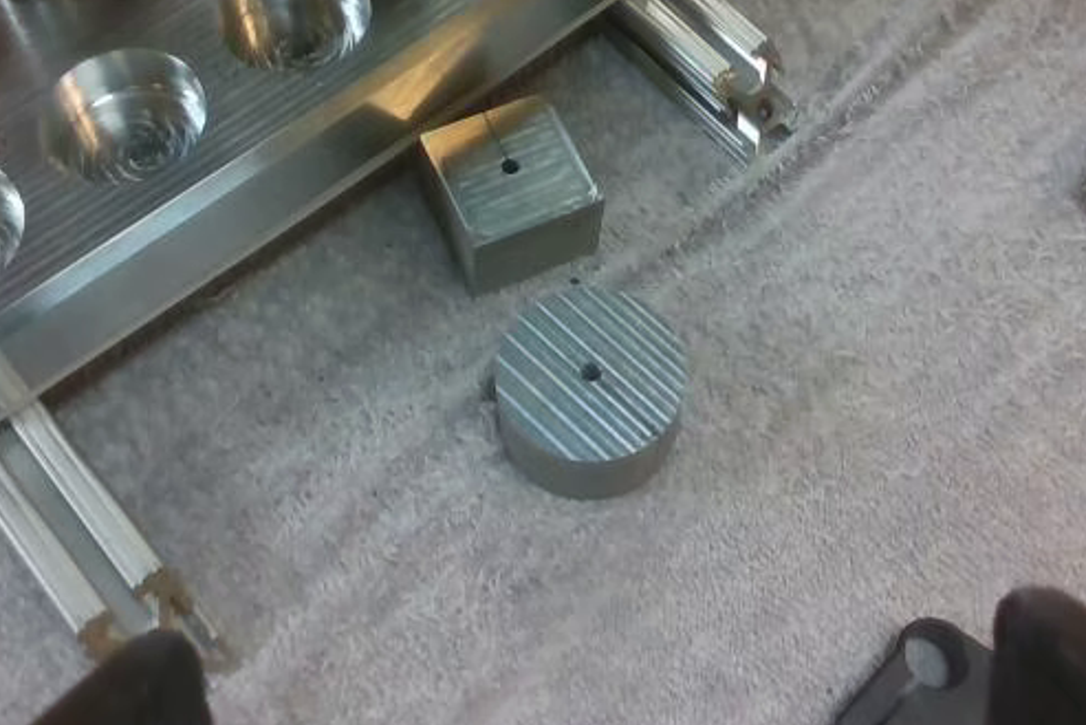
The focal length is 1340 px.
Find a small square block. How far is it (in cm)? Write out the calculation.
Pixel: (518, 201)
Edge pixels: (484, 114), (544, 270)
Size in the image = √((544 - 484)² + (270 - 114)²) = 167 px
Actual size ≈ 4.7 cm
Depth = focal length · actual size / size in the image = 1340 · 4.7 / 167 = 37.7 cm
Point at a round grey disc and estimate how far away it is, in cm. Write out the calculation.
Pixel: (591, 366)
Edge pixels: (591, 289), (591, 496)
Size in the image = 496 - 289 = 207 px
Actual size ≈ 5.4 cm
Depth = focal length · actual size / size in the image = 1340 · 5.4 / 207 = 35.0 cm
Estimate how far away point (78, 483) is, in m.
0.33
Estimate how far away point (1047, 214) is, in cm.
39.8
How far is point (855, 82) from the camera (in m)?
0.42
